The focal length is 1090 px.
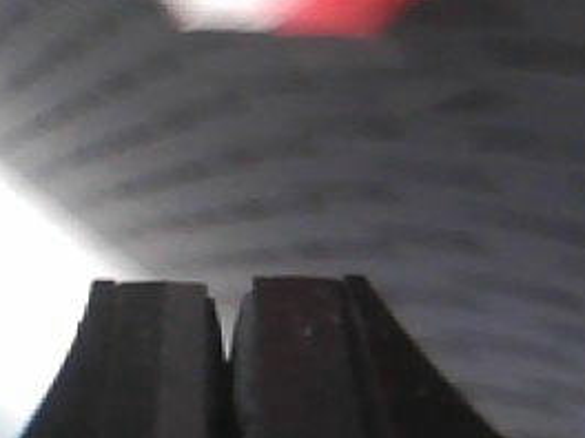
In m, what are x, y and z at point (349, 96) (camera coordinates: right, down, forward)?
(0.009, -0.019, 0.172)

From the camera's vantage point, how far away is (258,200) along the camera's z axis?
8.58 inches

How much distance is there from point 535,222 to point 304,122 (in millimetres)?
42

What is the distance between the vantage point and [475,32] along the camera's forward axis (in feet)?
0.482

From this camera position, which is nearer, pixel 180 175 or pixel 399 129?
pixel 399 129

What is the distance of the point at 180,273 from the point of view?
0.928 ft

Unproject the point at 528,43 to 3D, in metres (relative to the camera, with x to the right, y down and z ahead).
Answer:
(0.031, -0.023, 0.143)

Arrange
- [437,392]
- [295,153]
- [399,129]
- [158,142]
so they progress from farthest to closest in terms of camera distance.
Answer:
[158,142] > [295,153] > [399,129] > [437,392]

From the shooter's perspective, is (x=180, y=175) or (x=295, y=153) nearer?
(x=295, y=153)

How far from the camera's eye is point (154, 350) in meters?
0.095

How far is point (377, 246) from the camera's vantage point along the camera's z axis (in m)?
0.199

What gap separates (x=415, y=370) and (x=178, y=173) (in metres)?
0.147

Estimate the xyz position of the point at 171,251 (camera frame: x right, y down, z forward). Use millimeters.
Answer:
(-30, 8, 276)

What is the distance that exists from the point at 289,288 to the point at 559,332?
9.6 cm

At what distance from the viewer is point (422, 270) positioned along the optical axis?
19.8 cm

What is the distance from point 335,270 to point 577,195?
0.217 ft

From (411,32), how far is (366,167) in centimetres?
3.3

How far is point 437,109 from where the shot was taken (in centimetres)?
16.2

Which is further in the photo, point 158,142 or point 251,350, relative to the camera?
point 158,142

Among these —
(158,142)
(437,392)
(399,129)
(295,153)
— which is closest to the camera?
(437,392)

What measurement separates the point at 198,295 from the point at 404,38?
66 millimetres

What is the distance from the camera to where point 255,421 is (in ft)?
0.282

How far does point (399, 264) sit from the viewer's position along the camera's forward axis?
20.0 cm
